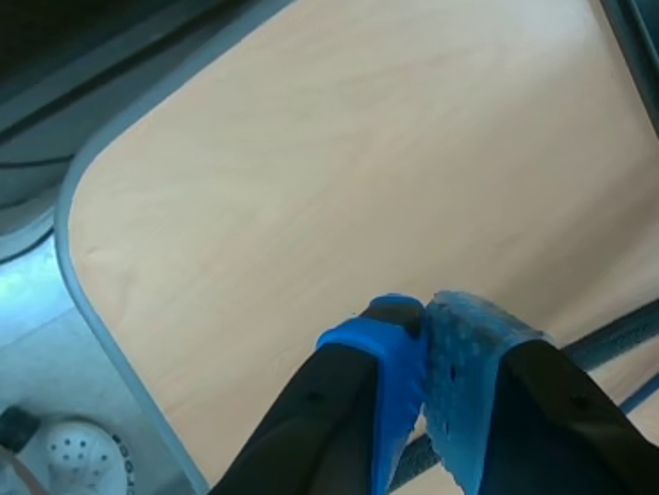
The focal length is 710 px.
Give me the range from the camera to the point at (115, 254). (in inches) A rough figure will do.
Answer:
11
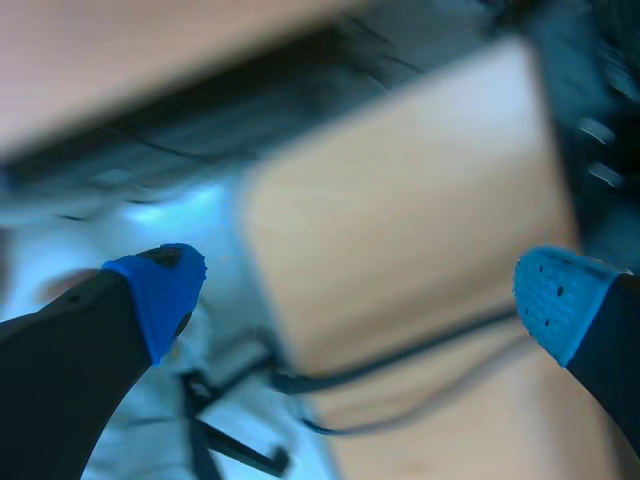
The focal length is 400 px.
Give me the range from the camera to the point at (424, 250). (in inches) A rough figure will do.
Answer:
12
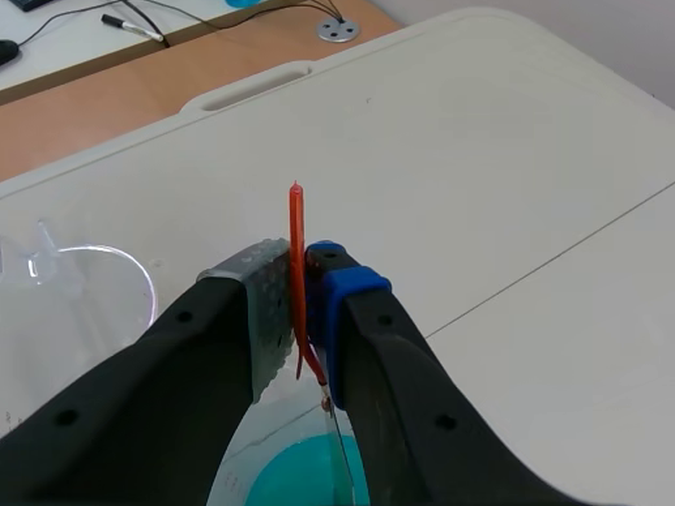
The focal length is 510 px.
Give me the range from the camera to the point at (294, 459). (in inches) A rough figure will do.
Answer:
9
